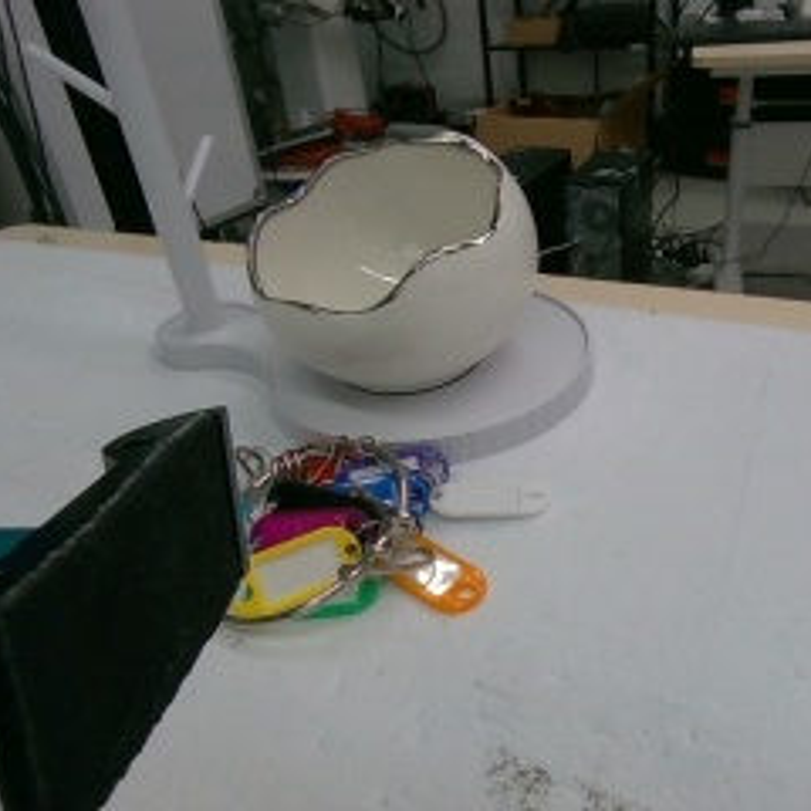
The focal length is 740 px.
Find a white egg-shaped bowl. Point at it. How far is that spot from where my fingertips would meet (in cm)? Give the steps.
Where the fingertips would meet: at (568, 447), depth: about 11.2 cm
White egg-shaped bowl: at (393, 251), depth: about 39.0 cm
Forward = object depth - fingertip depth = 39.0 - 11.2 = 27.8 cm
Right of the fingertips: about -7.0 cm
Down from the fingertips: about -8.8 cm
Total distance = sqrt(forward^2 + right^2 + down^2) = sqrt(27.8^2 + (-7.0)^2 + (-8.8)^2) = 30.0 cm
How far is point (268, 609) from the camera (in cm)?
24.9
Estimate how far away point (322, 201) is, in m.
0.374
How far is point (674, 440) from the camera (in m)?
0.322
